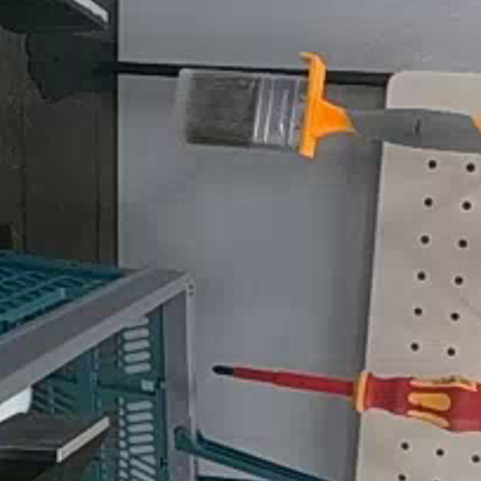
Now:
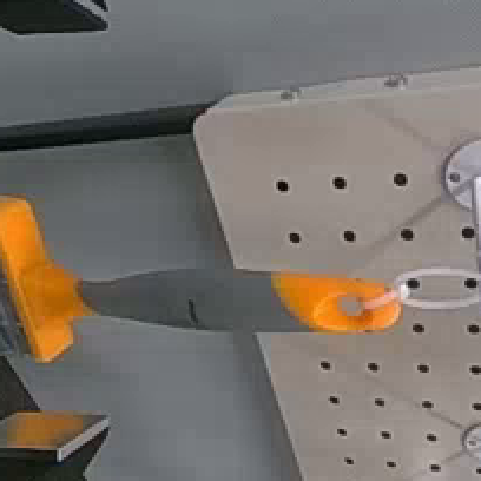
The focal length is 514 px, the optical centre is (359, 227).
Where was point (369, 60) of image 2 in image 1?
out of view
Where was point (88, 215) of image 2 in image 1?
hidden
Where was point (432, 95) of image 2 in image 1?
out of view
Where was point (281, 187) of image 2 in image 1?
hidden
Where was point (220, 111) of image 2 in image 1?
[409, 73]
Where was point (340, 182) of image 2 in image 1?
hidden
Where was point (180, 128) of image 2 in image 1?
[376, 81]
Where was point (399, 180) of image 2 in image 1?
out of view
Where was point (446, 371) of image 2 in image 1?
out of view
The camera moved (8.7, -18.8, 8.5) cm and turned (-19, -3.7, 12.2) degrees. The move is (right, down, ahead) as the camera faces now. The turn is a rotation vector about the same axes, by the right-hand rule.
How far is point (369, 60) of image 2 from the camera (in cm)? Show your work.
Same point in image 1: out of view, so can't triangulate
Depth ≈ 23.5 cm
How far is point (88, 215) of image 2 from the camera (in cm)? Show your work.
Same point in image 1: hidden, so can't triangulate
Depth ≈ 31.9 cm
